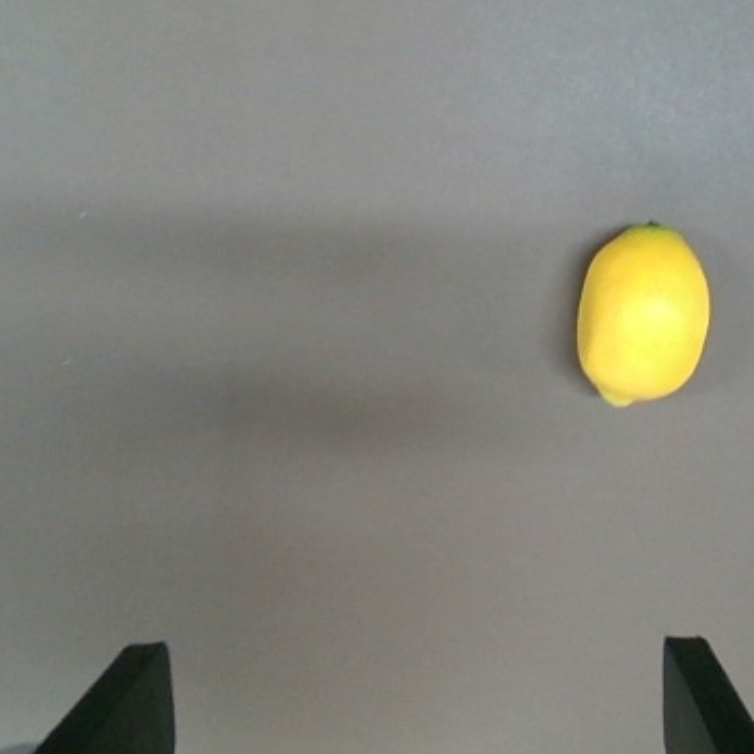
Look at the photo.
Input: left or right of the gripper, the lemon at (645, 315)?
Output: right
Input: Robot, how far forward along the tool axis is the lemon at (645, 315) from your fingertips, in cm?
Output: 21.6 cm
Input: Looking at the wrist camera feed, what's the up/down separation between the lemon at (645, 315) and the gripper's pointing line, in cm?
Output: 5.1 cm up
